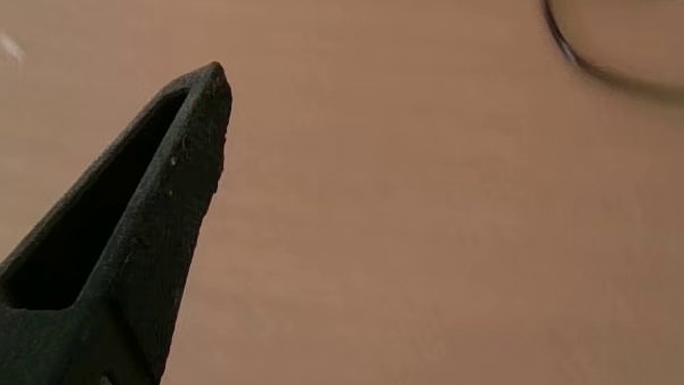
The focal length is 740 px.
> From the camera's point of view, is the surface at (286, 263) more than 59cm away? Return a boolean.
false
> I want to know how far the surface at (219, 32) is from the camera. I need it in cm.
36.4cm
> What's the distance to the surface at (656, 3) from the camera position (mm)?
342mm
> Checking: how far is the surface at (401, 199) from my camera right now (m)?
0.316m
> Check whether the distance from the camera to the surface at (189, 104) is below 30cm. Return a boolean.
true
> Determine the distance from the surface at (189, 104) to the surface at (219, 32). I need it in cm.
26.7cm
